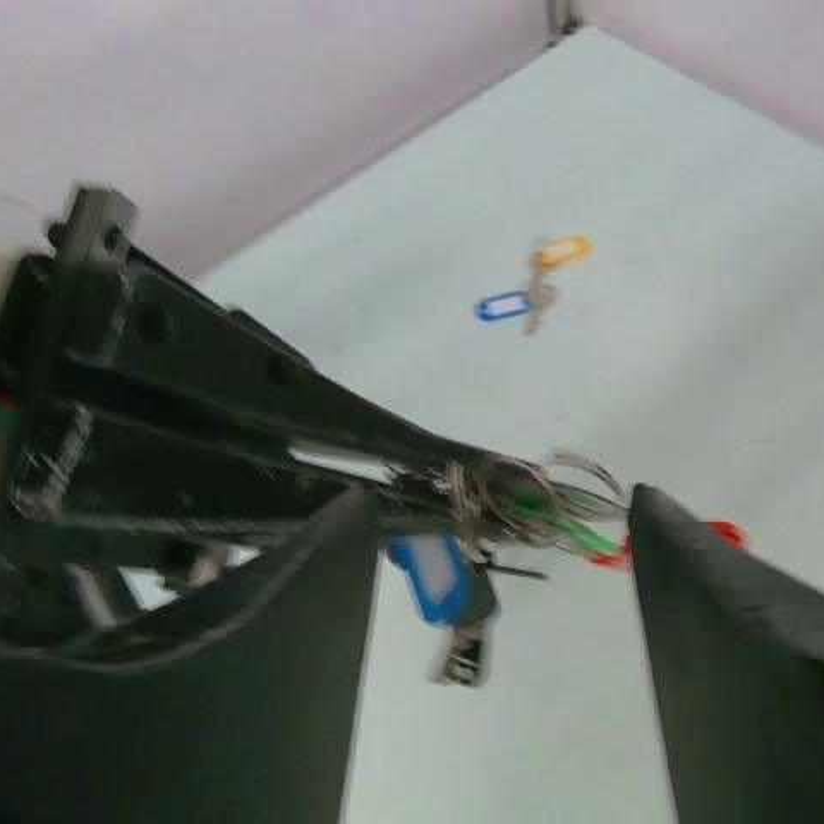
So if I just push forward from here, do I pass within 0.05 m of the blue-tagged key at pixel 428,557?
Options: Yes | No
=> No
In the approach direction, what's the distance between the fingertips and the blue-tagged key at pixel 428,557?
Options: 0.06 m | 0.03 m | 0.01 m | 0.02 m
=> 0.03 m
